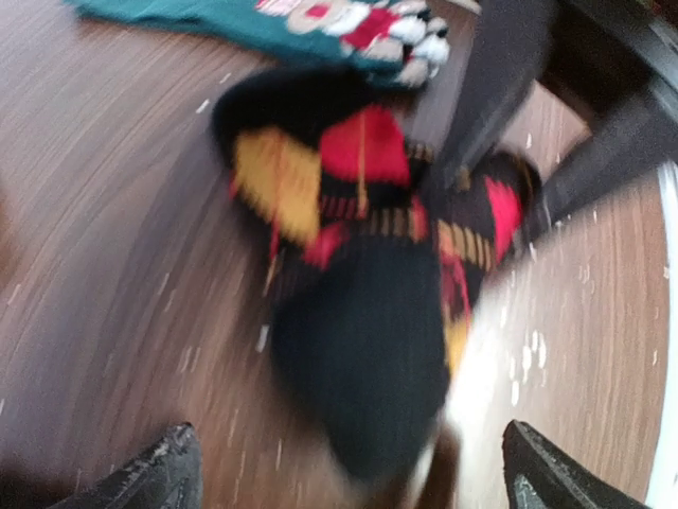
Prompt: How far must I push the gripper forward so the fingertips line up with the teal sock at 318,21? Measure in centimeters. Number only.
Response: 14.1

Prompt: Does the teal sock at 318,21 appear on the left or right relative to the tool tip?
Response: left

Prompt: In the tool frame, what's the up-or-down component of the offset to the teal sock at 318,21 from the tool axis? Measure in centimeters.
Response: up 13.8

